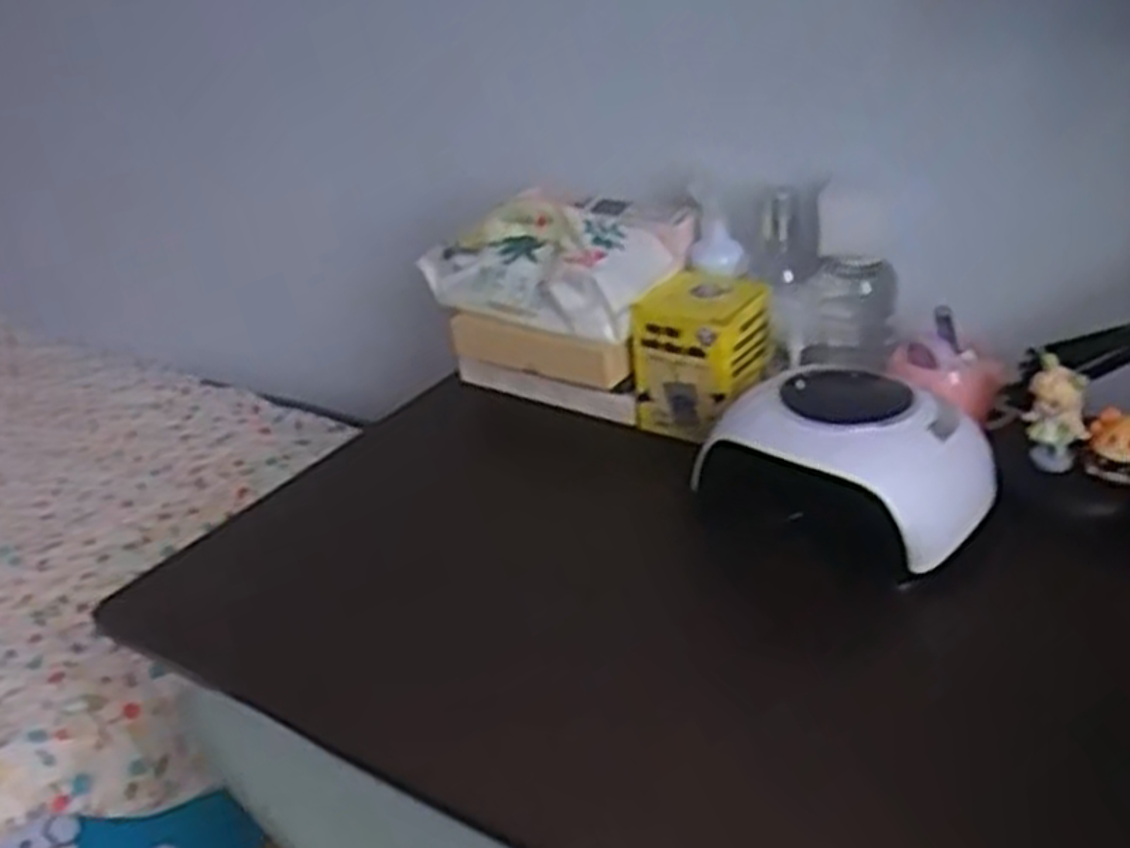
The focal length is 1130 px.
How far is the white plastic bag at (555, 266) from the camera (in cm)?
109.6
